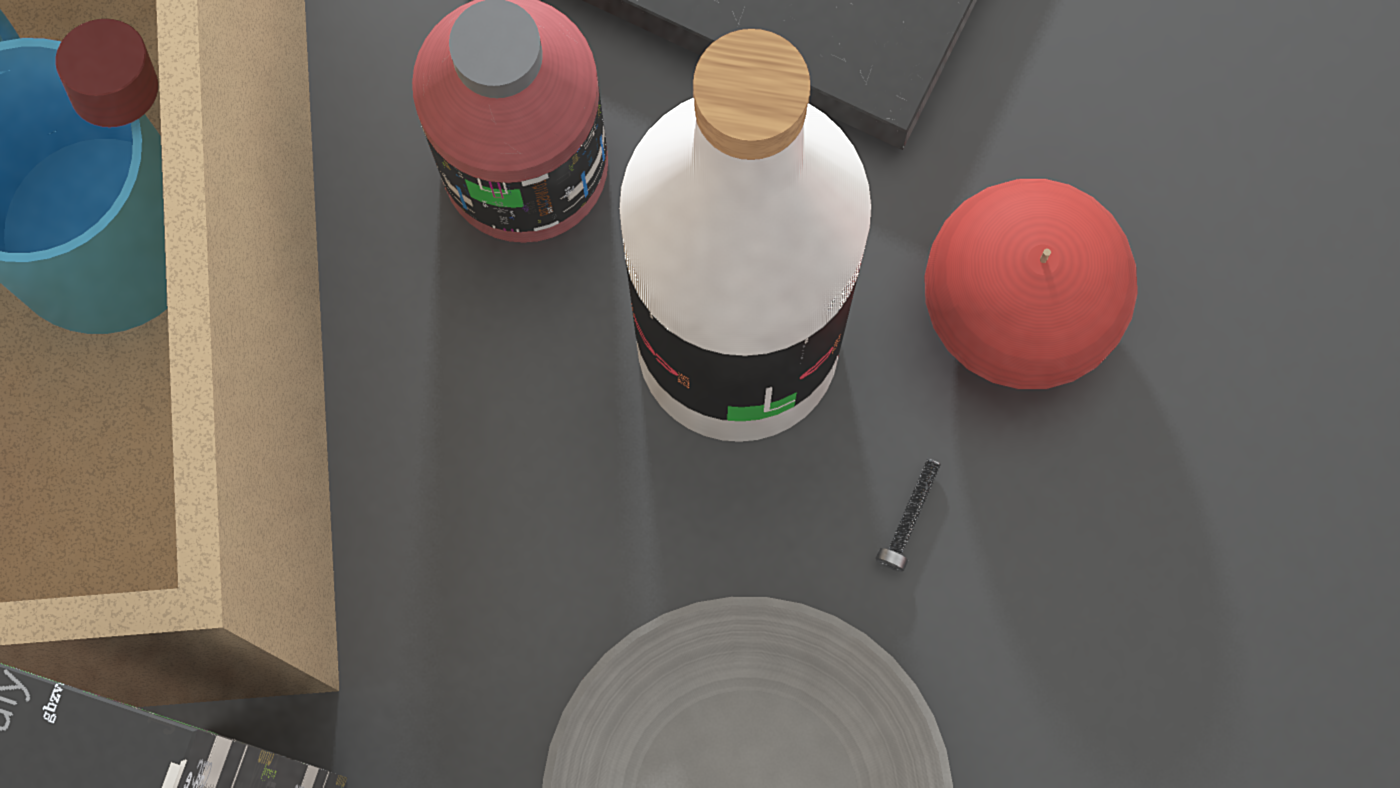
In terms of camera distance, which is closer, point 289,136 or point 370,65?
point 289,136

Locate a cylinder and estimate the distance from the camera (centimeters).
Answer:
(107,72), 80.5 centimeters

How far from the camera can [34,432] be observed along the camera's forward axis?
0.916 meters

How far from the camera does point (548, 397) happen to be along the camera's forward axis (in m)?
0.921

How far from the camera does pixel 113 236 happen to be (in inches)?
32.76

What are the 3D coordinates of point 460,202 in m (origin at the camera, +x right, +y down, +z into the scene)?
(-0.089, -0.071, 0.909)

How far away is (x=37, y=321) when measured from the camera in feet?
3.035

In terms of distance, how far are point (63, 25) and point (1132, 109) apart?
0.413 m

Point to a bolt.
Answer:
[908, 519]

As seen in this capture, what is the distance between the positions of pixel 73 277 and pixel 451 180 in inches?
5.39

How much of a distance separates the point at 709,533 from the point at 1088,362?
0.153m

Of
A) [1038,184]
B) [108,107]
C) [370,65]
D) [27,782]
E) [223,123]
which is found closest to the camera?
[27,782]

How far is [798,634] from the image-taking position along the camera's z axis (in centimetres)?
88.5

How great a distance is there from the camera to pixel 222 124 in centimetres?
74.8

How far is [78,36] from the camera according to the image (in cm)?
81.1

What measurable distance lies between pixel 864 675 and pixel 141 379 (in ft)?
0.955

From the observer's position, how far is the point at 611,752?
2.903 ft

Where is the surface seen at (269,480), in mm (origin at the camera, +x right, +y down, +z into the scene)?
(-137, 28, 782)

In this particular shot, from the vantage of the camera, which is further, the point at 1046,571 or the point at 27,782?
the point at 1046,571
